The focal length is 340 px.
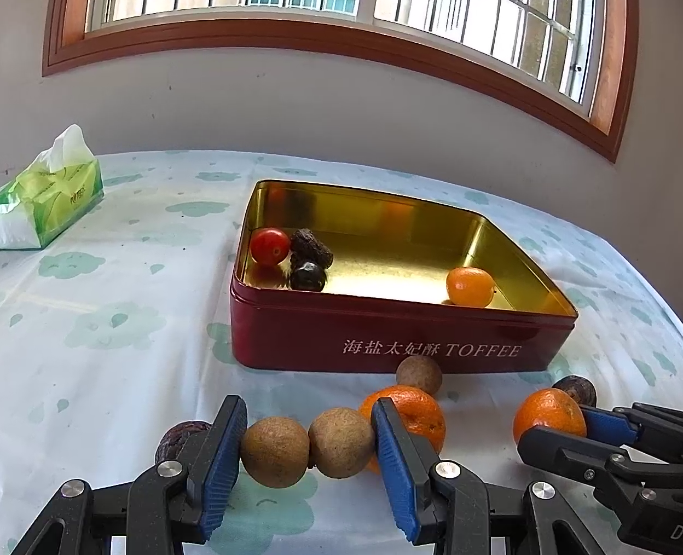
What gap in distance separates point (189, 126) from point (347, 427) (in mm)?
727

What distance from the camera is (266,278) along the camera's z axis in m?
0.245

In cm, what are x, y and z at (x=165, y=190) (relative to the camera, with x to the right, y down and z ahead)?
(-21.8, -11.7, 37.5)

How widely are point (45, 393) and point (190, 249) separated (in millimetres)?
171

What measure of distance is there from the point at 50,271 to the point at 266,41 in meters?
0.592

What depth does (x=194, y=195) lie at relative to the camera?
1.223ft

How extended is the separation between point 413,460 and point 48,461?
0.158 m

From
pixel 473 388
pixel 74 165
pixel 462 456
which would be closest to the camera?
pixel 462 456

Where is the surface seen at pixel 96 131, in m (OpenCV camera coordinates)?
(-0.556, -0.369, 0.582)

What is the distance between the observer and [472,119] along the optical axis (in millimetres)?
673

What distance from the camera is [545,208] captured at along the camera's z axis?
31.41 inches

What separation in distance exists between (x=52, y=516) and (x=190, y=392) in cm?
11.1

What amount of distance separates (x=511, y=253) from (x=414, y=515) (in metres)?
0.279

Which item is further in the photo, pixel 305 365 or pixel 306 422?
pixel 305 365

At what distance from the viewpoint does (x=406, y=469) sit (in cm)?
7.6

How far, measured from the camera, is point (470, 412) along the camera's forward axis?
0.174 meters

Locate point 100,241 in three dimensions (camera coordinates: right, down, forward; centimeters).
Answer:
(-22.1, -4.0, 25.4)

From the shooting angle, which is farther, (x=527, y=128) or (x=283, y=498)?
(x=527, y=128)

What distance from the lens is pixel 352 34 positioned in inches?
21.93

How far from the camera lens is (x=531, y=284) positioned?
0.850 feet

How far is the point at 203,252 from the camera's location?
0.867 feet

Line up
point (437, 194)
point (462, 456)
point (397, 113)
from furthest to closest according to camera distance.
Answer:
point (397, 113), point (437, 194), point (462, 456)

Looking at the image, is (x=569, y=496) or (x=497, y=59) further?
(x=497, y=59)
